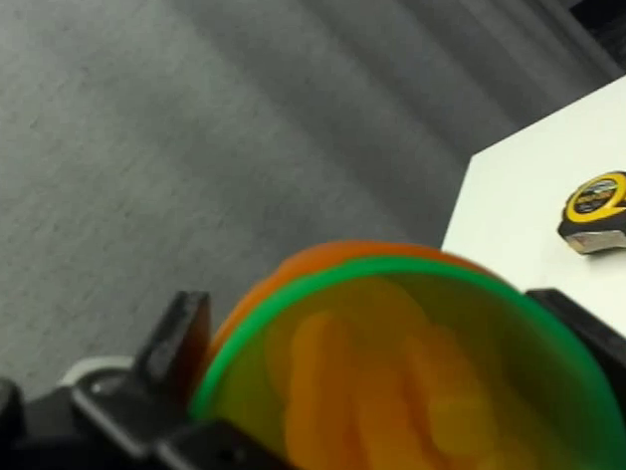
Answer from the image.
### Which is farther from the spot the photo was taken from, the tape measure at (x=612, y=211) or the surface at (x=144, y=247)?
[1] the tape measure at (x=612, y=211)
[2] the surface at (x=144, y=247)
2

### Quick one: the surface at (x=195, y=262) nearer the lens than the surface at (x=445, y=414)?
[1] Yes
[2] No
2

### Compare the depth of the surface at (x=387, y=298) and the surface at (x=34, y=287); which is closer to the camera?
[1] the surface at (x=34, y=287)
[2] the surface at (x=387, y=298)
2

